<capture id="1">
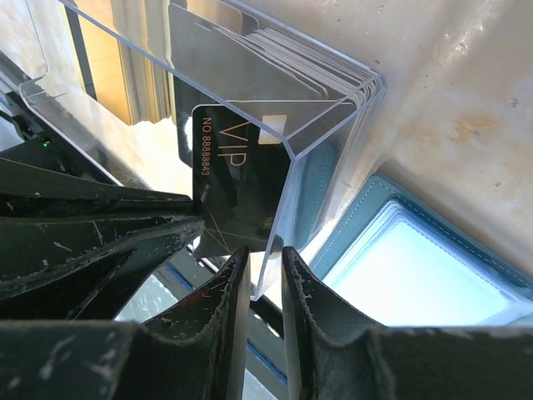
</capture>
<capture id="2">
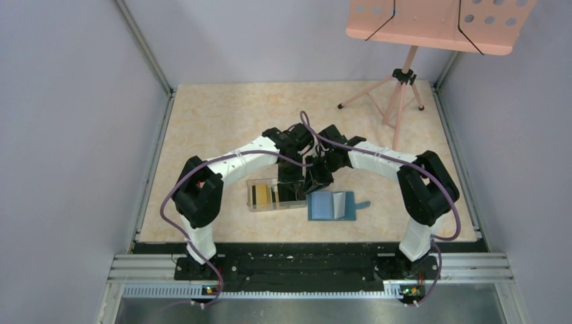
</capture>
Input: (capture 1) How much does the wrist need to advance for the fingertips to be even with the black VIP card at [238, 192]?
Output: Something like 7 mm.
